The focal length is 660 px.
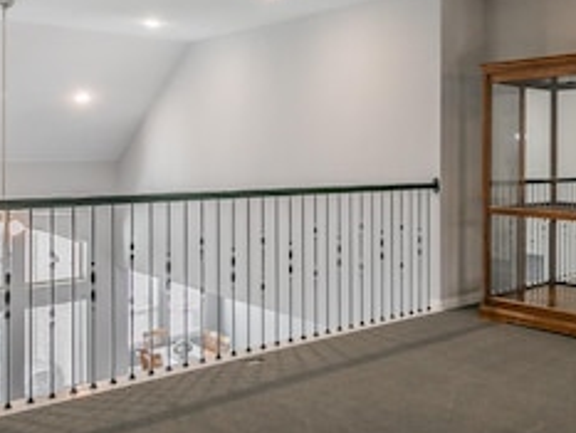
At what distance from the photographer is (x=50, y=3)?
6.65 meters

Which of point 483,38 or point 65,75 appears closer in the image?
point 483,38

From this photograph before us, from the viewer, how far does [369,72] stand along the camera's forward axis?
586cm

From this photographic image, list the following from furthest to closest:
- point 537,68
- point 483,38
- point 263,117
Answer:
1. point 263,117
2. point 483,38
3. point 537,68

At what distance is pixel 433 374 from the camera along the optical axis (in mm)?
3760

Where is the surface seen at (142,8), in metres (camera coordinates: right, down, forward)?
(-1.29, -2.02, 6.74)

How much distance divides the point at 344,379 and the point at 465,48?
2.91 meters

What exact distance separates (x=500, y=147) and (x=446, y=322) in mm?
1420

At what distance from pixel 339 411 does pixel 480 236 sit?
99.3 inches

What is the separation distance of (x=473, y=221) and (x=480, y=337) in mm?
1237

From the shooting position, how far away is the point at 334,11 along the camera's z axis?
6.24m

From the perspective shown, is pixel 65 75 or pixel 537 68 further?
pixel 65 75

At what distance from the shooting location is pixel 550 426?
2.92 m

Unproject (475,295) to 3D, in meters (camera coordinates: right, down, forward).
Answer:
(1.61, 0.67, 5.38)

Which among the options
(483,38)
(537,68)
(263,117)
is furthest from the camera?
(263,117)

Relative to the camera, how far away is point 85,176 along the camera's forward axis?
10.6m

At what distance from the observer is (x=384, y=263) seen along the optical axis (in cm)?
581

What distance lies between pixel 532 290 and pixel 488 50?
6.78 feet

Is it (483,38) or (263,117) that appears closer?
(483,38)

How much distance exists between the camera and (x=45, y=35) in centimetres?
786

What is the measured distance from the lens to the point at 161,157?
942 cm

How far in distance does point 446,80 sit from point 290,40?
2.25m

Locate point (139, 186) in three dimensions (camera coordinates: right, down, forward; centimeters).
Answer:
(-187, -46, 998)
